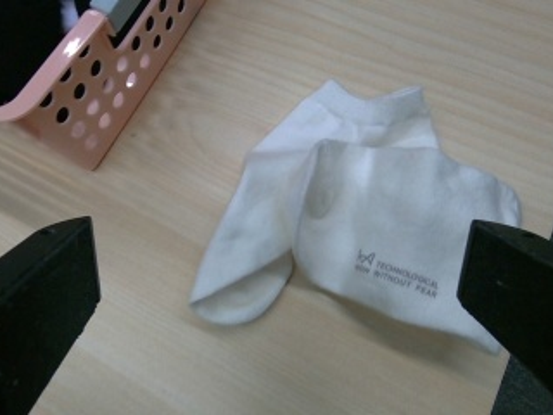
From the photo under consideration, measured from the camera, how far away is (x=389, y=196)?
7.14 inches

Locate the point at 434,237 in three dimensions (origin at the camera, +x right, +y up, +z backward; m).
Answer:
(0.071, -0.014, -0.177)

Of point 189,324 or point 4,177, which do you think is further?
point 4,177

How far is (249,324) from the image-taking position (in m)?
0.20

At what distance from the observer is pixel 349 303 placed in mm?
202

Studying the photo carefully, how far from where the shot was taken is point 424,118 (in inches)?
8.75

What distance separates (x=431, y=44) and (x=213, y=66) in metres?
0.14

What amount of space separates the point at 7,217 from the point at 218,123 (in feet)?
0.47

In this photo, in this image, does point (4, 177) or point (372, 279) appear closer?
point (372, 279)

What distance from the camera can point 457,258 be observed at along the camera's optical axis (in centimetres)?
17.7

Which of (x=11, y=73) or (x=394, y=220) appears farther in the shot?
(x=11, y=73)

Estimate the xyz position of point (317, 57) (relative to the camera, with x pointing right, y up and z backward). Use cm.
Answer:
(2.6, 9.6, -24.4)

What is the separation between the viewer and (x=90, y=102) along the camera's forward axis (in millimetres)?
192

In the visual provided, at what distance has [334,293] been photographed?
20.4 centimetres

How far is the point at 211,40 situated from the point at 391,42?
0.12 m

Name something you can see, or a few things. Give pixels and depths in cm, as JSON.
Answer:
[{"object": "table", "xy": [415, 52], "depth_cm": 24.4}, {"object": "pink basket", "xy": [80, 104], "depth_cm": 18.3}]

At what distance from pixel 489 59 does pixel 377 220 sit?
141 mm

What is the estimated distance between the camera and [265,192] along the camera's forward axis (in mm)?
191
